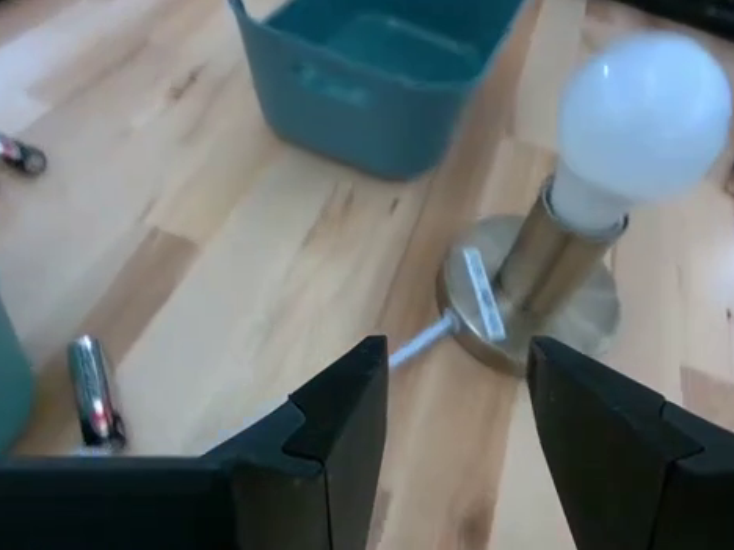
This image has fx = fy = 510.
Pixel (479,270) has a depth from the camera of 26.4 cm.
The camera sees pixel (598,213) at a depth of 19.6 cm.
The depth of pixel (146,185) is 29.4 cm.
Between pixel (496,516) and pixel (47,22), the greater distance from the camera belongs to pixel (47,22).
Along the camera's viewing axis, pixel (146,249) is 27.0 cm out.
